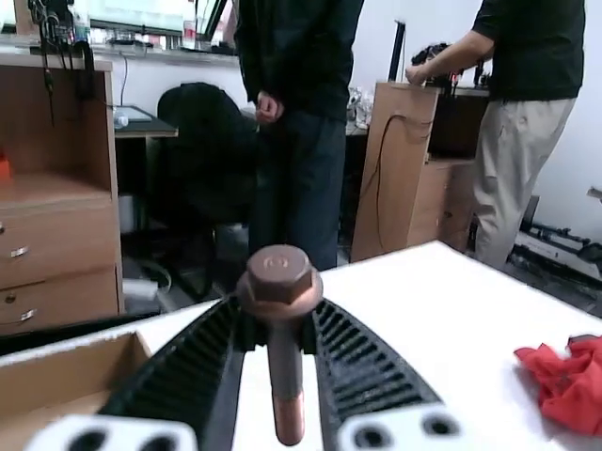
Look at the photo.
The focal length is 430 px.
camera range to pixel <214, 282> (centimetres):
141
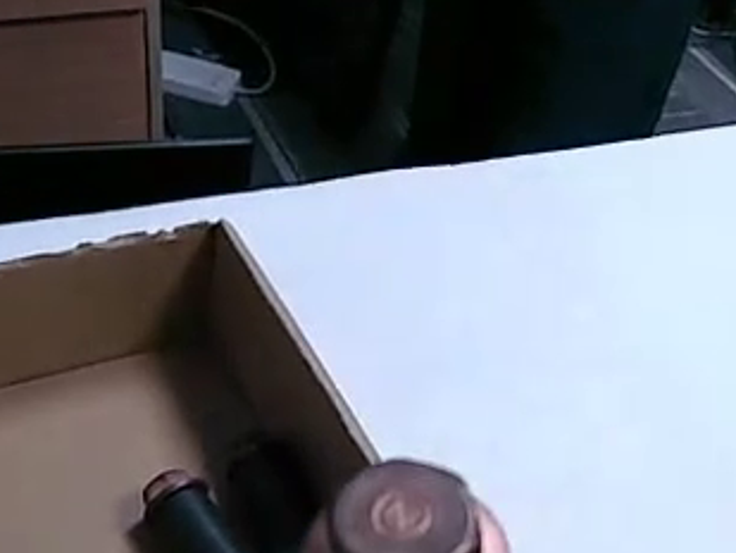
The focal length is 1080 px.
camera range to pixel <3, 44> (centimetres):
95
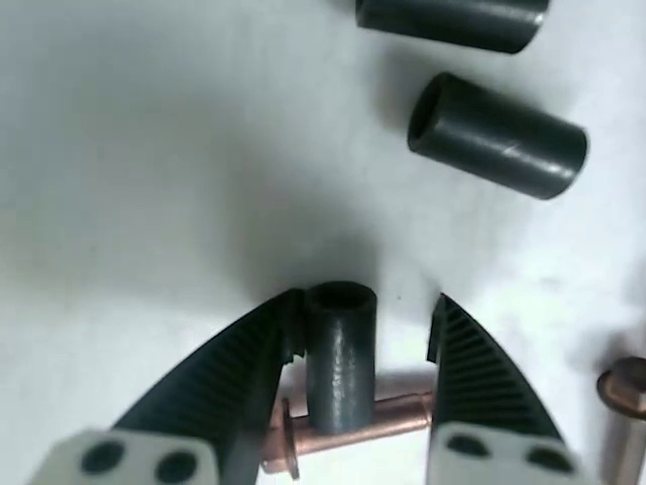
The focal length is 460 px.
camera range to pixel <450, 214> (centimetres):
12
